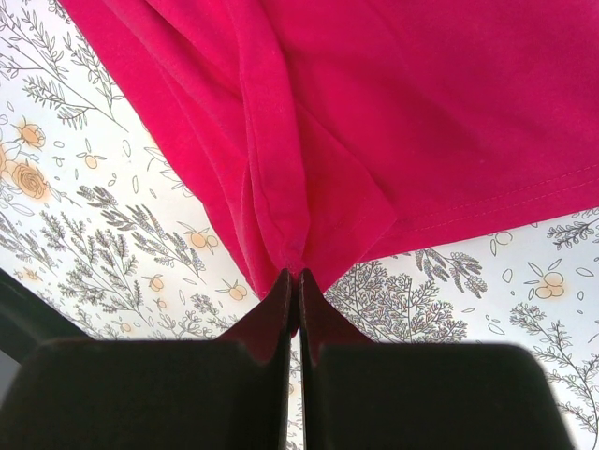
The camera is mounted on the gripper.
Comparing the spot at (523,217) and the spot at (374,322), the more distant object is the spot at (374,322).
In the real scene, the spot at (331,126) and the spot at (194,219) are separated by eleven centimetres, point to point.
With the spot at (296,122) set to zero depth, the spot at (69,83) sits at four centimetres.
The spot at (194,219) lies at roughly twenty-five centimetres from the camera.
